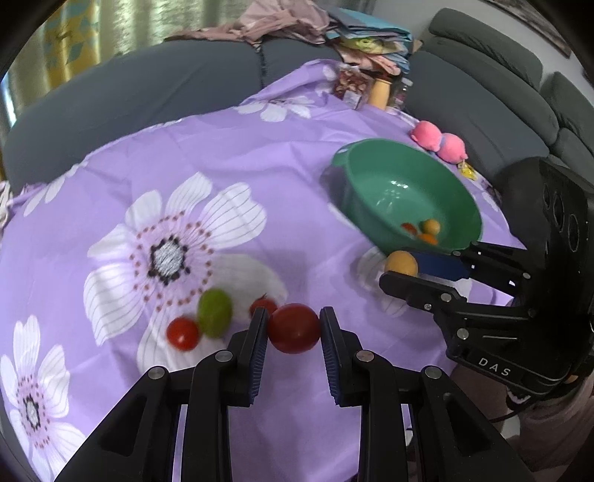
distance from camera to the jar at pixel <381, 93> ... 59.4 centimeters
line length the dark red tomato at pixel <294, 328> to the smaller red tomato at pixel <264, 301> ... 9.8 centimeters
real distance the jar at pixel <381, 93> to the green fruit at pixel <214, 313> ... 80.7 centimeters
the green fruit at pixel <214, 313> camera range ... 17.9 centimeters
more remote of the purple flowered cloth at pixel <260, 156> and the dark red tomato at pixel <294, 328> ... the purple flowered cloth
point <136, 206> distance to camera ... 23.9 centimeters
line length the purple flowered cloth at pixel <260, 156> to point <347, 448> ... 37.8 centimeters
